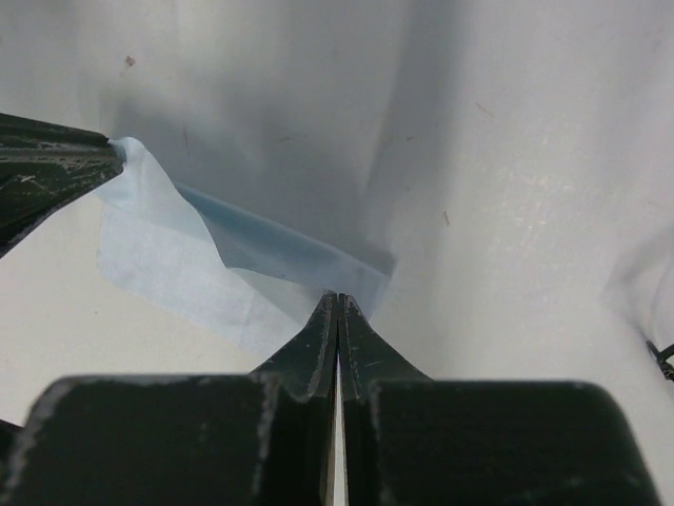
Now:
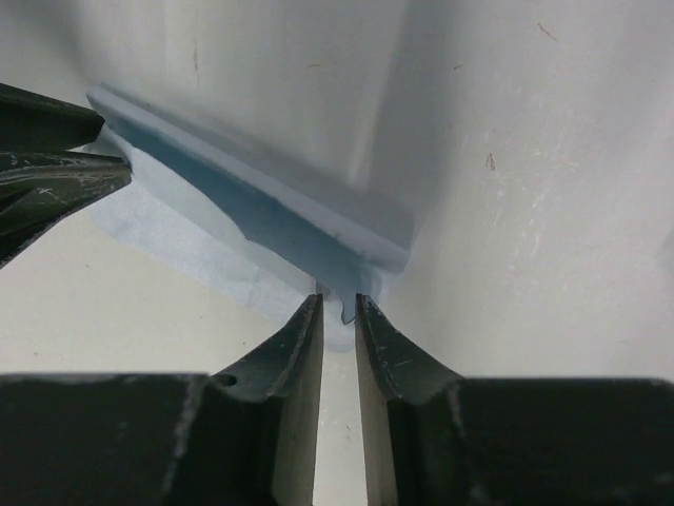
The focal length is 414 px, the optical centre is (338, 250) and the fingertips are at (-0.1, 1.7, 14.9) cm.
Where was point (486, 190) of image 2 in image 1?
[443, 242]
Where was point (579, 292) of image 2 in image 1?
[535, 331]
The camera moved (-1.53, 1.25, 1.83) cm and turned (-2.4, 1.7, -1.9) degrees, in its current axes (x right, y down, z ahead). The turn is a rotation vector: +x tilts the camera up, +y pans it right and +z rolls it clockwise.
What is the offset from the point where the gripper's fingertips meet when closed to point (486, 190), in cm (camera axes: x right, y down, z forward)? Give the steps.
In image 1: (443, 242)
Lens distortion: small
Corrected for the turn = (443, 242) rotated by (2.4, -1.7, 1.9) degrees = (431, 228)
Disparity in x = 431 - 486 = -55 px
Pixels from centre = 431 - 338 = 93 px
Depth = (focal length * move right - pixels from centre * move ahead) / disparity = (414 * (-1.53) - 93 * 1.83) / (-55) = (-633.42 - 170.19) / (-55) = -803.61 / (-55) = 14.6 cm
Right of the camera = (x - centre x) * depth / focal length = (486 - 338) * 14.6 / 414 = 5.2 cm
Down from the camera = (y - centre y) * depth / focal length = (190 - 250) * 14.6 / 414 = -2.1 cm
Offset = (right, down, depth) - fingertips = (5.2, -2.1, 14.6) - (-0.1, 1.7, 14.9) = (5.3, -3.8, -0.3) cm
Between the fingers? no
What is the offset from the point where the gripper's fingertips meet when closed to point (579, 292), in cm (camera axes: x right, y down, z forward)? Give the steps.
In image 1: (535, 331)
Lens distortion: small
Corrected for the turn = (535, 331) rotated by (2.4, -1.7, 1.9) degrees = (516, 318)
Disparity in x = 516 - 579 = -63 px
Pixels from centre = 516 - 338 = 178 px
Depth = (focal length * move right - pixels from centre * move ahead) / disparity = (414 * (-1.53) - 178 * 1.83) / (-63) = (-633.42 - 325.74) / (-63) = -959.16 / (-63) = 15.2 cm
Right of the camera ≈ 9.0 cm
Down from the camera ≈ 1.6 cm
Offset = (right, down, depth) - fingertips = (9.0, 1.6, 15.2) - (-0.1, 1.7, 14.9) = (9.1, -0.1, 0.3) cm
Between the fingers? no
